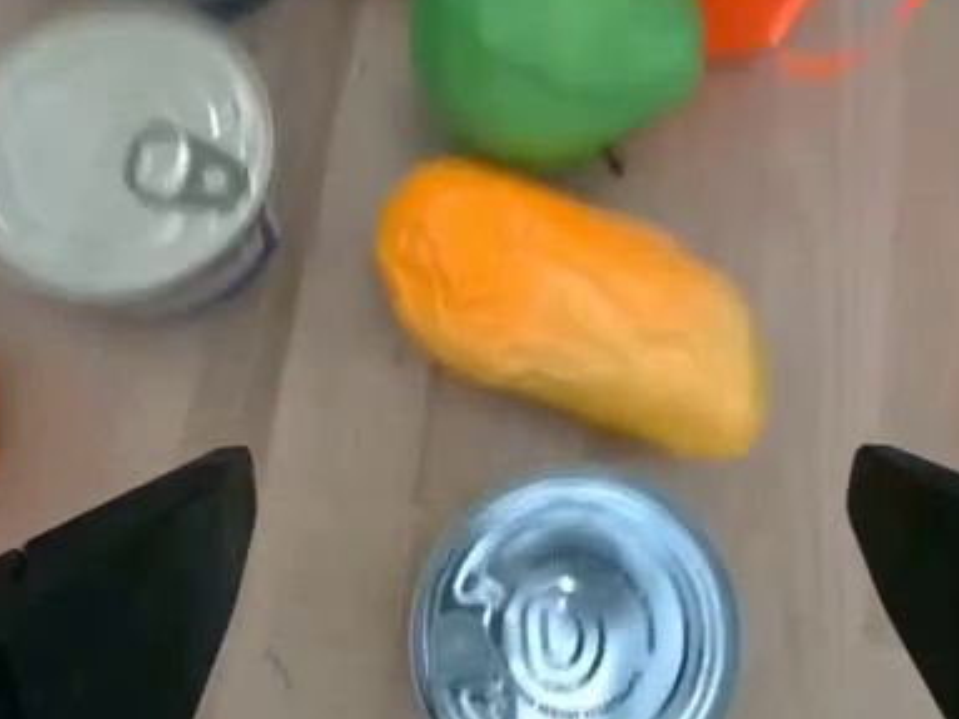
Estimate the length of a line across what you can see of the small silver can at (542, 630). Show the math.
Actual size ≈ 8.4 cm
Endpoints: (411, 630), (737, 630)
Apparent size = 737 - 411 = 326 px
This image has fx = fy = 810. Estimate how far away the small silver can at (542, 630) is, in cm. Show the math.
Distance = focal length × actual size / apparent size = 810 × 8.4 / 326 = 20.9 cm
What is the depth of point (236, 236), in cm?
21.3
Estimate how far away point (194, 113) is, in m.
0.216
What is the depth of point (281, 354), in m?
0.247
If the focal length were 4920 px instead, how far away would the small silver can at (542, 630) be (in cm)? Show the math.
Distance = focal length × actual size / apparent size = 4920 × 8.4 / 326 = 126.8 cm
